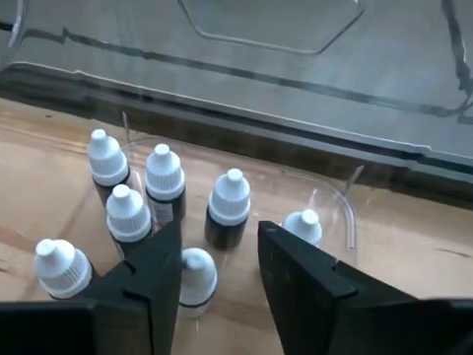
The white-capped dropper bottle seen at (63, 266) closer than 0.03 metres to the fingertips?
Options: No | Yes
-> No
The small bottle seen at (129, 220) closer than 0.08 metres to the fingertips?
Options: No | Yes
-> Yes
